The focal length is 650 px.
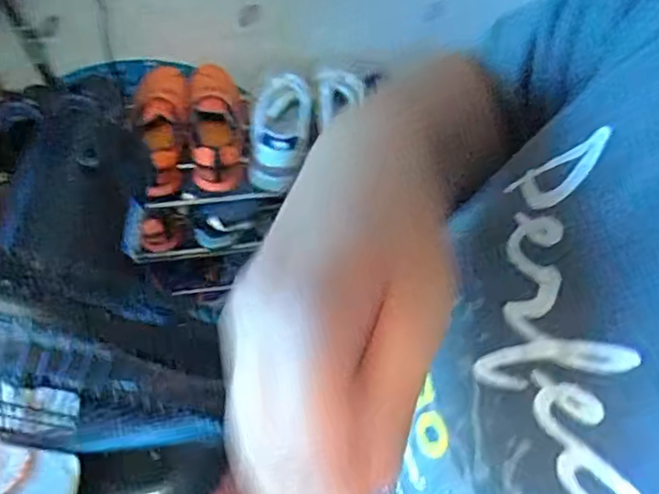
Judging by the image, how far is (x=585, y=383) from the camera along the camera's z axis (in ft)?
0.716

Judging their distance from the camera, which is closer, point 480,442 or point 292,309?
point 292,309

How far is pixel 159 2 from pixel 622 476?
3.182ft

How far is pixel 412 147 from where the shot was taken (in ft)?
0.757

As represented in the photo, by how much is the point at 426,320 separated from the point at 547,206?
0.084m

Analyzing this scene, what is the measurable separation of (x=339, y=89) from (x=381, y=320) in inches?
34.63

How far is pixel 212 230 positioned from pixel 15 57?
41.7cm

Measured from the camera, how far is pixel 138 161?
92.0cm

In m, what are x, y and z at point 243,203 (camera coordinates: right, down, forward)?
(-0.138, -0.070, 1.029)

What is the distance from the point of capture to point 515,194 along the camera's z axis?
26.3 centimetres

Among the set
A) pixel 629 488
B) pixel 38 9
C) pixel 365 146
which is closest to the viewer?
pixel 629 488

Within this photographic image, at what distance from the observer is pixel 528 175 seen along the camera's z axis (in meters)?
0.261

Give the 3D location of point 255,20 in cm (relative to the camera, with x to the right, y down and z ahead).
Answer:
(-12.1, -37.2, 103.9)

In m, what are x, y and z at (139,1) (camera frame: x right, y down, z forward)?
(-0.297, -0.384, 0.974)

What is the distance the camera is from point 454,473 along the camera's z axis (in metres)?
0.245

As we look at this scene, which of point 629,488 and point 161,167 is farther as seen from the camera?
point 161,167

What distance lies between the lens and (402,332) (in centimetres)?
18.3

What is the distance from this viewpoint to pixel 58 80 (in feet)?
3.434

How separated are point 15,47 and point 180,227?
38.2 centimetres

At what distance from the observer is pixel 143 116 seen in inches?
37.70

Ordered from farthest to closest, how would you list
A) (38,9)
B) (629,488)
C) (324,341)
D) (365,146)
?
(38,9) > (365,146) > (629,488) > (324,341)

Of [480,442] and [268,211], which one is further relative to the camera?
[268,211]

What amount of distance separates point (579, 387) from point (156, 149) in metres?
0.813
